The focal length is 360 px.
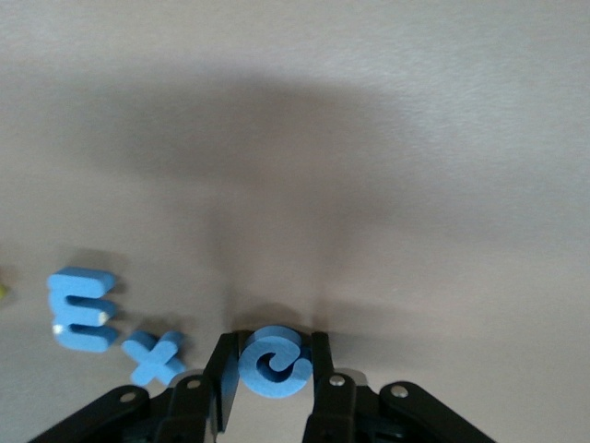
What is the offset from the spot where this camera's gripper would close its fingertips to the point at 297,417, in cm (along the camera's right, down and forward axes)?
(1.1, 3.3, 0.5)

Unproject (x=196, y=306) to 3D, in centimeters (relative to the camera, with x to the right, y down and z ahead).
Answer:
(-4.3, 3.6, 15.4)

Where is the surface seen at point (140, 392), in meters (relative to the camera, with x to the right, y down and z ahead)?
(-0.049, 0.053, 0.110)

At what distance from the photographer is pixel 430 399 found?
4.12 inches

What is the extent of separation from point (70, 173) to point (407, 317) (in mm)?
149

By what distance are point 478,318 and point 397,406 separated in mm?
67

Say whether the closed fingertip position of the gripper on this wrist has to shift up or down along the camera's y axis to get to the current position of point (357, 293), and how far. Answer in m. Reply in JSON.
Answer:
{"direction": "up", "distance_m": 0.031}

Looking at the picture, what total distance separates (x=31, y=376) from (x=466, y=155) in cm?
21.8

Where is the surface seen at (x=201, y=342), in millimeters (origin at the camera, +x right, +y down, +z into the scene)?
(-43, 54, 160)

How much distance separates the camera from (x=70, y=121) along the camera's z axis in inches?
5.24

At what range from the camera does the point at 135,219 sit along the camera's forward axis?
14.4 centimetres

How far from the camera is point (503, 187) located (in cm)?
13.1

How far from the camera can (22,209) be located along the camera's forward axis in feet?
0.476

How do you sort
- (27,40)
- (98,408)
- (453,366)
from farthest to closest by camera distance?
(453,366) > (27,40) > (98,408)

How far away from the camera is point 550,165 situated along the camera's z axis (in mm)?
128

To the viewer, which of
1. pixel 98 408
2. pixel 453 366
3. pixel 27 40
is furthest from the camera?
pixel 453 366

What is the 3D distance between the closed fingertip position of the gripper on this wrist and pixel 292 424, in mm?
38

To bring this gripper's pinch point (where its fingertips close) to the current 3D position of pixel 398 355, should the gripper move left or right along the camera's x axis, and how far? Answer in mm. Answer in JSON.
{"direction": "right", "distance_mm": 55}

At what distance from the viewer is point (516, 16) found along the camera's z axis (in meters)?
0.114

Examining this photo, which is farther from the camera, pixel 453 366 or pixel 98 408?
pixel 453 366

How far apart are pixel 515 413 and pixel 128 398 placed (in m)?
0.164

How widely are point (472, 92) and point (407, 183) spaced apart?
0.037 meters

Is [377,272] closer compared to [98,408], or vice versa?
[98,408]

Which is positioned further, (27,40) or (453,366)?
(453,366)

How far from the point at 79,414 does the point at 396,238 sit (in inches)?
4.66

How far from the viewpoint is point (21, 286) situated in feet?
0.513

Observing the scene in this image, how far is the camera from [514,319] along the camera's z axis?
14.7 cm
